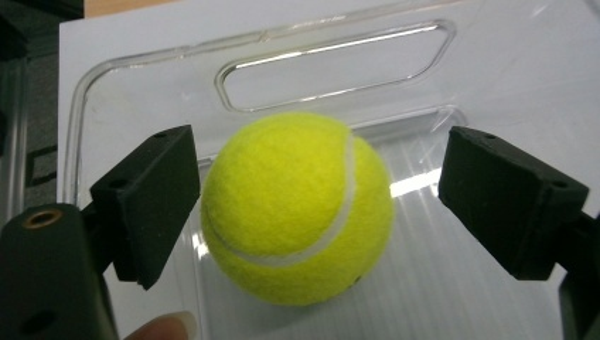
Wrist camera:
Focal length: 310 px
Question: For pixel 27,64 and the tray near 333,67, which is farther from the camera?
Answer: Pixel 27,64, I'd say.

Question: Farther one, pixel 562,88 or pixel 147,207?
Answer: That's pixel 562,88.

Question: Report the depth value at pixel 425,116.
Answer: Estimated at 0.161 m.

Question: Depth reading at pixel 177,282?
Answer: It's 0.140 m away.

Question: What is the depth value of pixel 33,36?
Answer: 1.062 m from the camera.

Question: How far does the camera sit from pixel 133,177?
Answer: Roughly 0.070 m.

